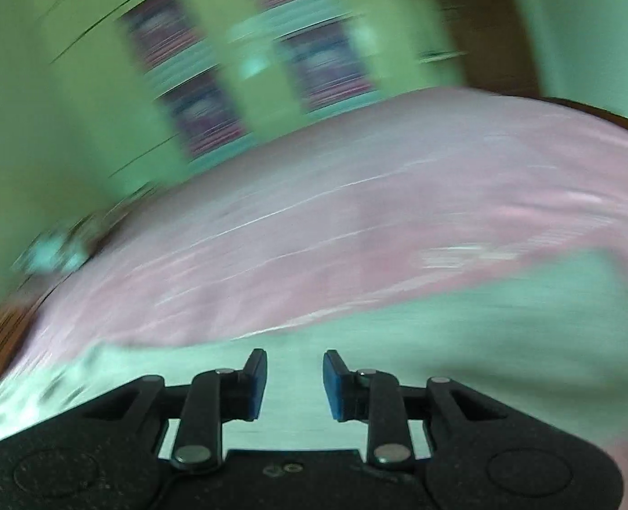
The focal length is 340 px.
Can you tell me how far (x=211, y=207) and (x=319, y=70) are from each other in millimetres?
1323

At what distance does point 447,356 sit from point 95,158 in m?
2.370

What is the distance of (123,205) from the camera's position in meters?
1.458

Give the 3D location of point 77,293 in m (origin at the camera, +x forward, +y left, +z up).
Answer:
(0.732, 0.624, -0.094)

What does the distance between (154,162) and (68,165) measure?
57.0cm

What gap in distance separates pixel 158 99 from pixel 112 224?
0.974 m

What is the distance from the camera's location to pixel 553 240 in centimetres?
26.1

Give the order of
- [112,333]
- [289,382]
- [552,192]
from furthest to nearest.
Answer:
[112,333]
[552,192]
[289,382]

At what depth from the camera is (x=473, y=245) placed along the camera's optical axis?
1.000 ft

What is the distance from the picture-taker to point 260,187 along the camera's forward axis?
2.506 feet

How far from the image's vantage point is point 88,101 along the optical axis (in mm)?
1648

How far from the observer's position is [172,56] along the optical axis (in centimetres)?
158.7

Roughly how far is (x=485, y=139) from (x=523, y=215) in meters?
0.276

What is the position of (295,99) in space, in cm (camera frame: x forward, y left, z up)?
(178.6, 9.8, 89.1)

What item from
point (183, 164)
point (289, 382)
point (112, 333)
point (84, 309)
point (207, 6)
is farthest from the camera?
point (183, 164)

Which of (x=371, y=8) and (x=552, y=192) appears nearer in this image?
(x=552, y=192)

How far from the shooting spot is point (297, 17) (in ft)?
5.016

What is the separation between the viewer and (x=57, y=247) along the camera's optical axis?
0.923m

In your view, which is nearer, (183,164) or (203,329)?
(203,329)

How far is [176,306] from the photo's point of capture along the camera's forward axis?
44.6cm

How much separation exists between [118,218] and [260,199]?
3.079 feet

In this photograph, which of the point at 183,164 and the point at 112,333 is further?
the point at 183,164

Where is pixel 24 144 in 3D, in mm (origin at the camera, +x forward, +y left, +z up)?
(1228, 1521, 625)
